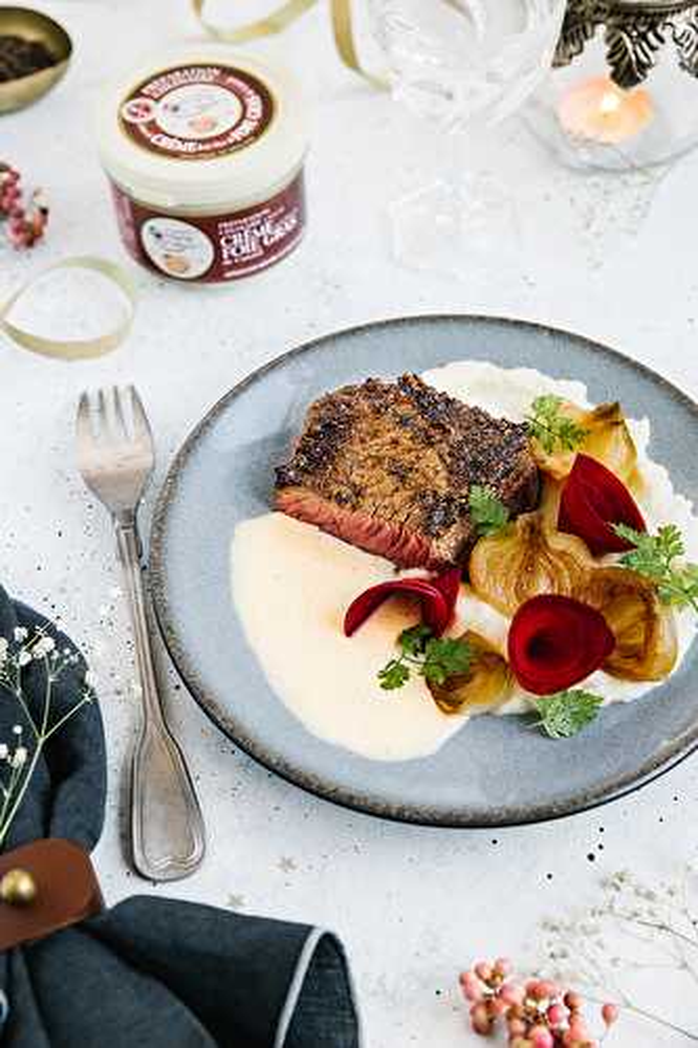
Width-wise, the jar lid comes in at 8.6 cm.
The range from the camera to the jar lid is 90.6 cm.
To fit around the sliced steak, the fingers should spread 9.7 cm.
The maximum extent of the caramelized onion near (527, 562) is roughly 4.3 cm.
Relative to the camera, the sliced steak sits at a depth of 82.4 cm.
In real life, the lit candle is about 4.3 cm long.
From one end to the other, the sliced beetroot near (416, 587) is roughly 4.0 cm.
